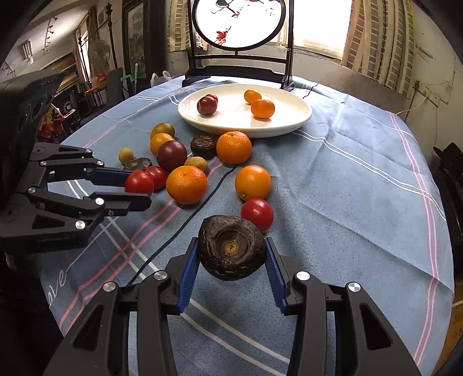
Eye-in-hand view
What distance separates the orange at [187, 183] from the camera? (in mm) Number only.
168
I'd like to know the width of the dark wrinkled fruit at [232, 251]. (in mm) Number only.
43
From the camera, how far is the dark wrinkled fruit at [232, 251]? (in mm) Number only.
106
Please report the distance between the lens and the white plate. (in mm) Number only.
317
